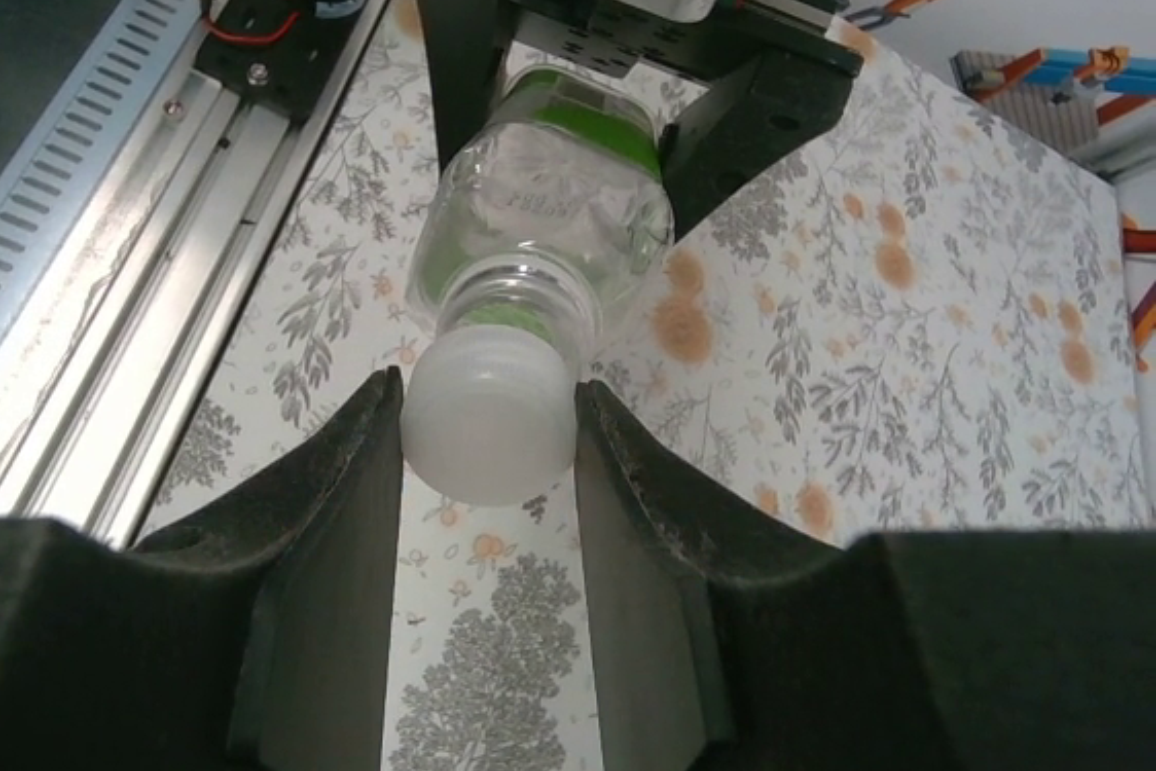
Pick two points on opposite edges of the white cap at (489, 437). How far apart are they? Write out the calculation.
Real span ≈ 3.3 cm
Endpoints: (489, 325), (489, 504)
Span in pixels = 504 − 325 = 179 px
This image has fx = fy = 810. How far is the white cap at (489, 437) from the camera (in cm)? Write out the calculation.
Distance from the camera = focal length × real span / span in pixels = 810 × 3.3 / 179 = 14.9 cm
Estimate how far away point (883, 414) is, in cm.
57.2
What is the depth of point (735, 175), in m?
0.215
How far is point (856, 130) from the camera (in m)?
0.672
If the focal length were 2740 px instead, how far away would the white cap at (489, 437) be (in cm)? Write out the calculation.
Distance from the camera = focal length × real span / span in pixels = 2740 × 3.3 / 179 = 50.5 cm
